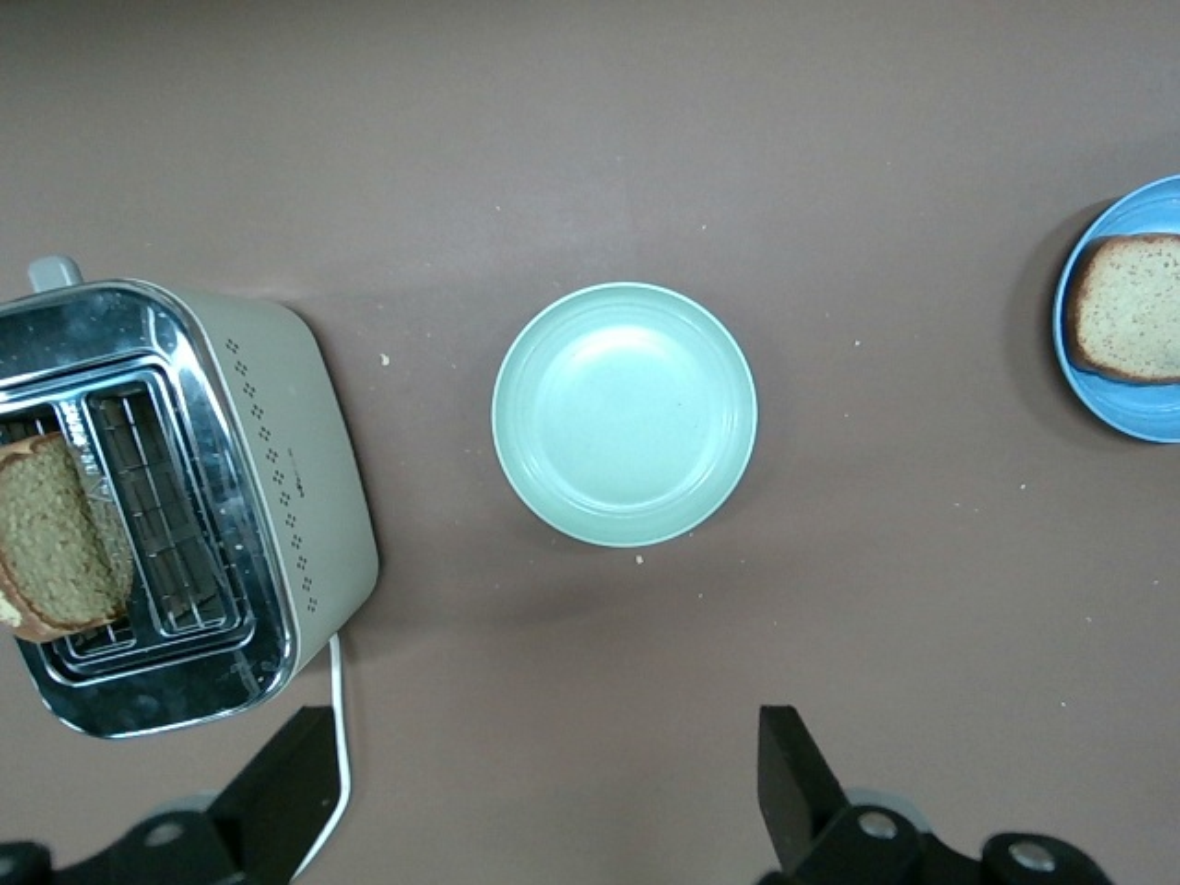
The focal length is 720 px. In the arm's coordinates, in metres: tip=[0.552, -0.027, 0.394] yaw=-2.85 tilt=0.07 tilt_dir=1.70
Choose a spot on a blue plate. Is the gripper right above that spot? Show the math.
Blue plate: at (624, 404)
Going straight down, the gripper lands at: (588, 449)
Error right in the picture: about 0.028 m
Error up in the picture: about 0.034 m
Picture right, in the arm's axes = (cos(yaw), sin(yaw)) = (cos(-2.85), sin(-2.85)) = (-0.958, -0.287)
Picture up, in the arm's axes = (-sin(yaw), cos(yaw)) = (0.287, -0.958)
Move = error right * picture right + error up * picture up = 0.028 * (-0.958, -0.287) + 0.034 * (0.287, -0.958) = (-0.017, -0.041) m
Target = tip + move = (0.552, -0.027) + (-0.017, -0.041) = (0.535, -0.068) m
Length of the move = sqrt((-0.017)^2 + (-0.041)^2) = 0.044 m
Lined up (within 0.02 m)? 0.044 >= 0.02, so no
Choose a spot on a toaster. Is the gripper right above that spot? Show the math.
Toaster: at (190, 401)
Going straight down, the gripper lands at: (588, 449)
Error right in the picture: about -0.203 m
Error up in the picture: about 0.058 m
Picture right, in the arm's axes = (cos(yaw), sin(yaw)) = (cos(-2.85), sin(-2.85)) = (-0.958, -0.287)
Picture up, in the arm's axes = (-sin(yaw), cos(yaw)) = (0.287, -0.958)
Move = error right * picture right + error up * picture up = -0.203 * (-0.958, -0.287) + 0.058 * (0.287, -0.958) = (0.211, 0.003) m
Target = tip + move = (0.552, -0.027) + (0.211, 0.003) = (0.763, -0.024) m
Length of the move = sqrt(0.211^2 + 0.003^2) = 0.211 m
Lined up (within 0.02 m)? 0.211 >= 0.02, so no
